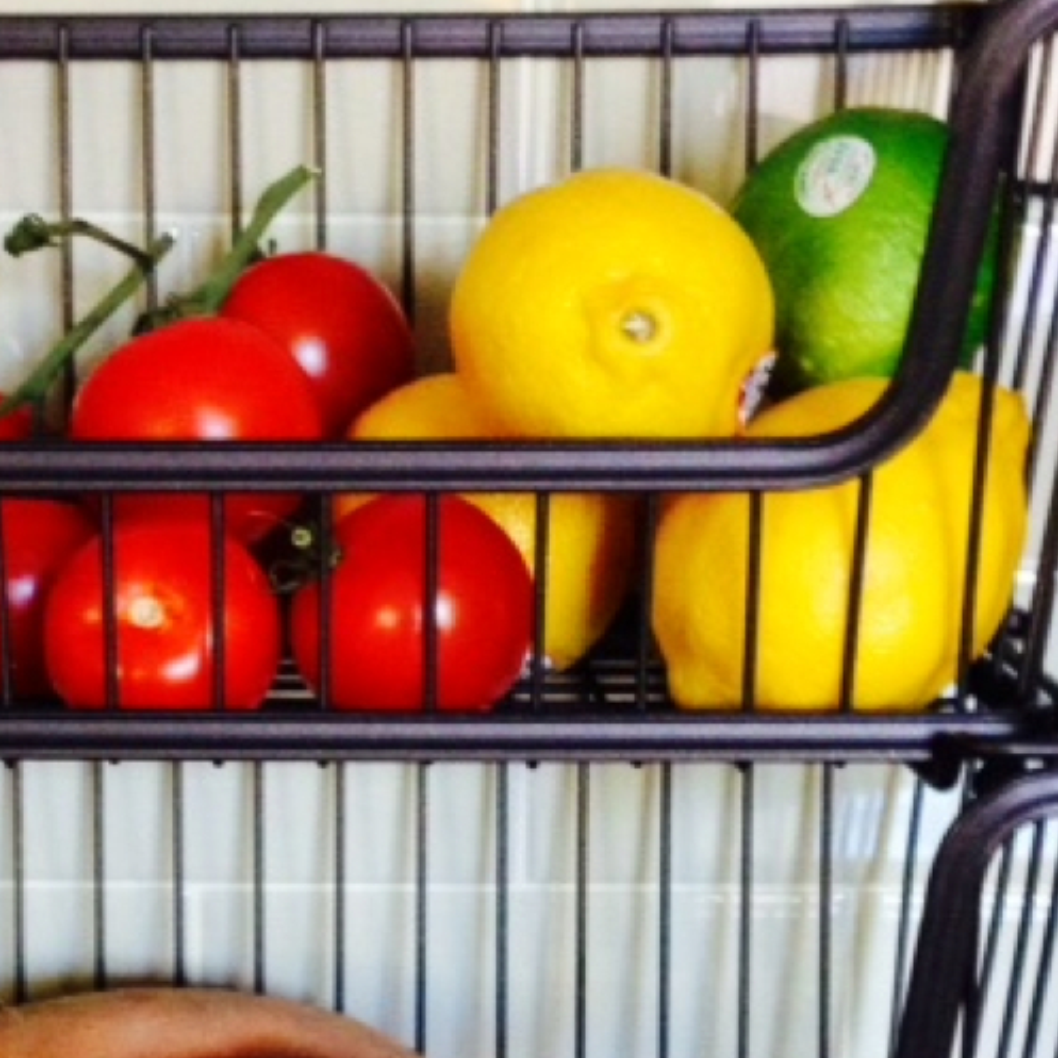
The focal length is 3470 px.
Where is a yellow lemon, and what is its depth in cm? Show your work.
Location: (827, 565)
Endpoints: (669, 667), (1022, 463)
Span in pixels = √((1022 − 669)² + (667 − 463)²) = 408 px
True span ≈ 7.3 cm
Distance from the camera = focal length × true span ÷ span in pixels = 3470 × 7.3 ÷ 408 = 62.1 cm
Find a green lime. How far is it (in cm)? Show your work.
Location: (850, 241)
Endpoints: (839, 377), (861, 109)
Span in pixels = √((861 − 839)² + (377 − 109)²) = 269 px
True span ≈ 5.2 cm
Distance from the camera = focal length × true span ÷ span in pixels = 3470 × 5.2 ÷ 269 = 67.1 cm
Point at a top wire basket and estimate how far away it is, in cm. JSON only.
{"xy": [175, 143], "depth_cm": 73.8}
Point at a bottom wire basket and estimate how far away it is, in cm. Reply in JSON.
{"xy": [535, 982], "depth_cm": 76.9}
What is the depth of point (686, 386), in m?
0.627
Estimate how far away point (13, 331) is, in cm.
74.8
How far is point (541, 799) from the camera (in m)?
0.761
